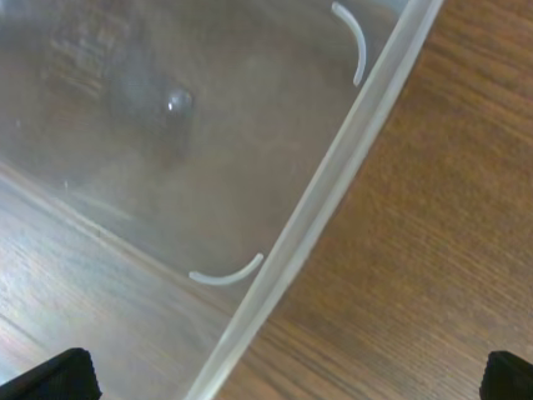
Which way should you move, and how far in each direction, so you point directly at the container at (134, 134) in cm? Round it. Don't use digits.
eight centimetres left / three centimetres up
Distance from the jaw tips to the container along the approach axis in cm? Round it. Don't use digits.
fourteen centimetres
